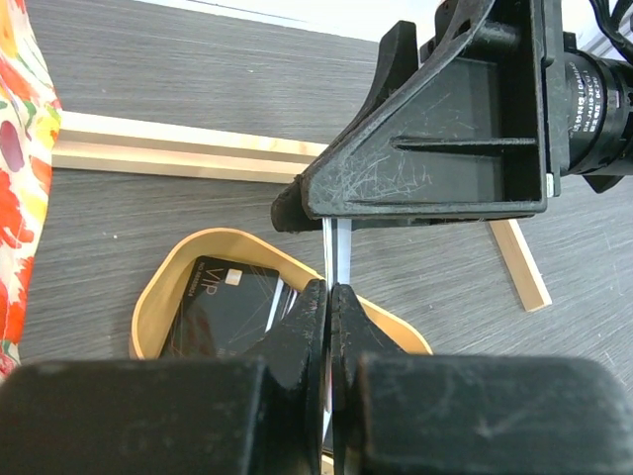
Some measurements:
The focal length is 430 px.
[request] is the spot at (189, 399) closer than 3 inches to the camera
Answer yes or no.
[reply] Yes.
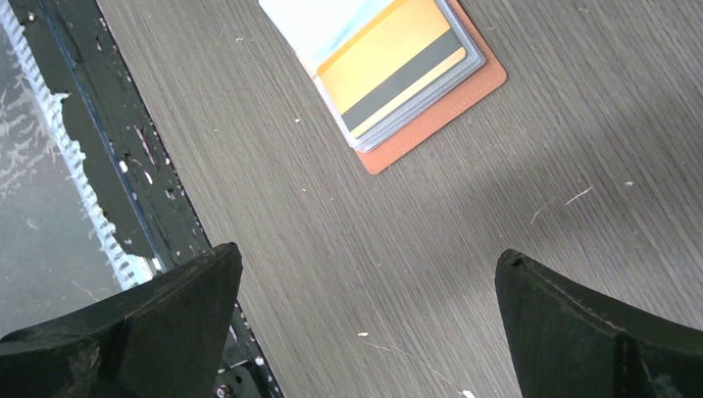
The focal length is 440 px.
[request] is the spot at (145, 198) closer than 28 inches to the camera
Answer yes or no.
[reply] Yes.
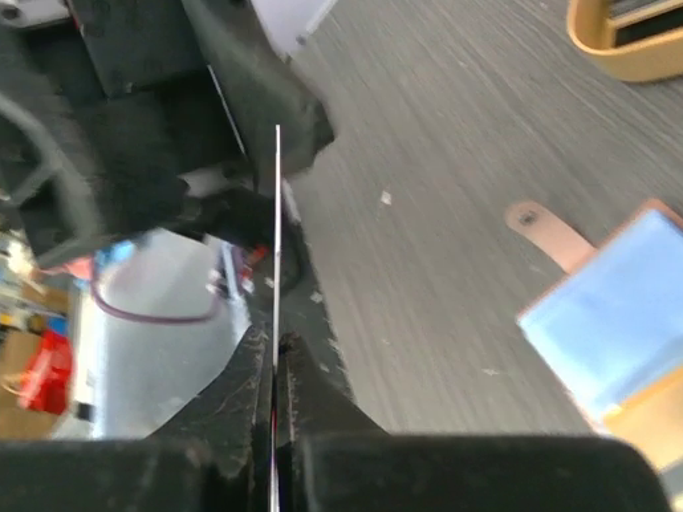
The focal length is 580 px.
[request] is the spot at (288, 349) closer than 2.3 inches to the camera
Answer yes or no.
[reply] No.
